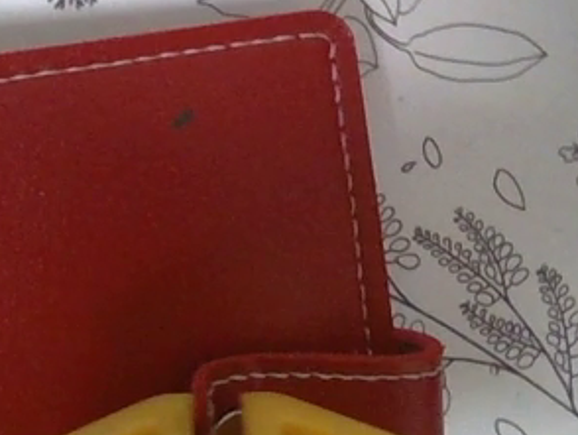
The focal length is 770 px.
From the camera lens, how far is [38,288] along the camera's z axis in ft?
0.32

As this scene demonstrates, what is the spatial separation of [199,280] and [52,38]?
0.123 ft

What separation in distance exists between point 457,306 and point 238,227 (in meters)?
0.04

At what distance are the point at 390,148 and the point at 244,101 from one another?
24 mm

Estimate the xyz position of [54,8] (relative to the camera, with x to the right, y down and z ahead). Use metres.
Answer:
(-0.031, -0.028, 0.098)

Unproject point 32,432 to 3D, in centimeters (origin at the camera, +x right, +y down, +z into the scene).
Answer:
(-3.3, 2.7, 9.8)

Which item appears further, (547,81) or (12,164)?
(547,81)

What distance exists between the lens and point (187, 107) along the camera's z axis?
0.10m

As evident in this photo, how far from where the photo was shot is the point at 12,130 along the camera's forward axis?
0.09 m

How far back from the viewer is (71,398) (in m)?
0.10

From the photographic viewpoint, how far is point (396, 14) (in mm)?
108

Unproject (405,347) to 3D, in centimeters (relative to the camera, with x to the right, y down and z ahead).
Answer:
(1.5, 1.7, 10.8)

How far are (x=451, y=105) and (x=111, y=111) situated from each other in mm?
49

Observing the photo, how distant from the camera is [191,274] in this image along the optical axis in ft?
0.33

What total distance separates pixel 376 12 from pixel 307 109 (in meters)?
0.02

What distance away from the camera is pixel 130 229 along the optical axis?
9.8cm

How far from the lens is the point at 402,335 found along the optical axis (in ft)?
0.36

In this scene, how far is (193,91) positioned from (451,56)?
0.126 ft

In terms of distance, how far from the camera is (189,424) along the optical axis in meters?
0.08
